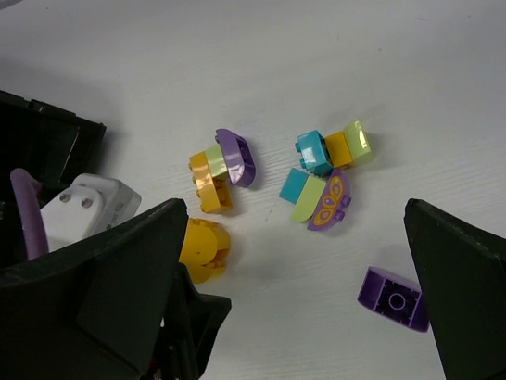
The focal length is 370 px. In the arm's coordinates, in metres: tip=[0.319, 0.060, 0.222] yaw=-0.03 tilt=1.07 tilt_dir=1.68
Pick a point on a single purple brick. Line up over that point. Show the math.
Single purple brick: pixel (394, 297)
Where the gripper would land: (356, 219)
Error right in the picture ≈ 0.033 m
Error up in the picture ≈ -0.067 m
Picture right, in the arm's axes = (cos(yaw), sin(yaw)) = (cos(-0.03), sin(-0.03)) = (1.000, -0.030)
Picture up, in the arm's axes = (-sin(yaw), cos(yaw)) = (0.030, 1.000)
Move = error right * picture right + error up * picture up = 0.033 * (1.000, -0.030) + (-0.067) * (0.030, 1.000) = (0.031, -0.068) m
Goal = tip + move = (0.319, 0.060) + (0.031, -0.068) = (0.350, -0.008) m
Length of the move = sqrt(0.031^2 + (-0.068)^2) = 0.075 m
Lined up to begin with (within 0.02 m)? 0.075 >= 0.02, so no
